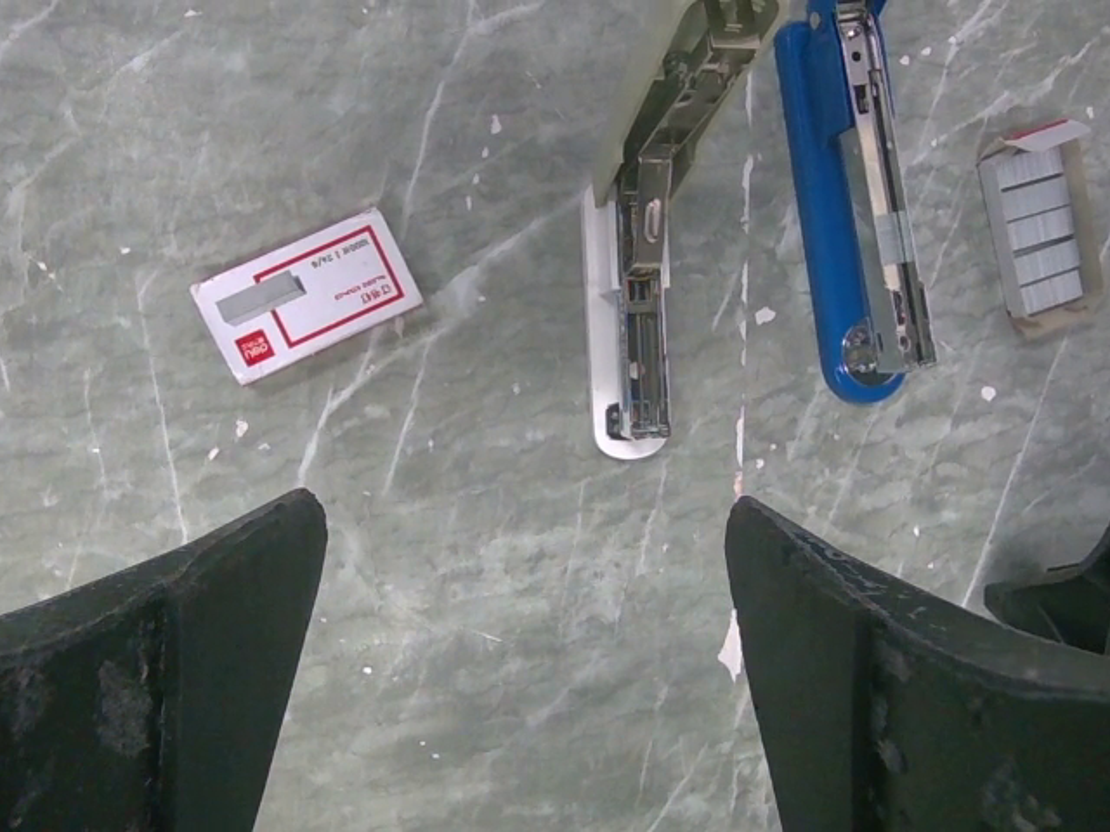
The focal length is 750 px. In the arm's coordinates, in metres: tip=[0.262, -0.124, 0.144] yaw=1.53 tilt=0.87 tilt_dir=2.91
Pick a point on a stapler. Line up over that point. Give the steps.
Stapler: at (874, 330)
Going straight down, the gripper lands at: (461, 452)
Gap right in the image ≈ 0.157 m
Gap up in the image ≈ 0.048 m
Image right, in the arm's axes = (cos(yaw), sin(yaw)) = (cos(1.53), sin(1.53)) = (0.041, 0.999)
Image up, in the arm's axes = (-sin(yaw), cos(yaw)) = (-0.999, 0.041)
Move = gap right · image right + gap up · image up = 0.157 · (0.041, 0.999) + 0.048 · (-0.999, 0.041) = (-0.042, 0.159) m
Goal = tip + move = (0.262, -0.124) + (-0.042, 0.159) = (0.220, 0.035) m
Distance to move = √((-0.042)² + 0.159²) = 0.164 m
Lined up before moving (within 0.02 m)? 0.164 ≥ 0.02, so no
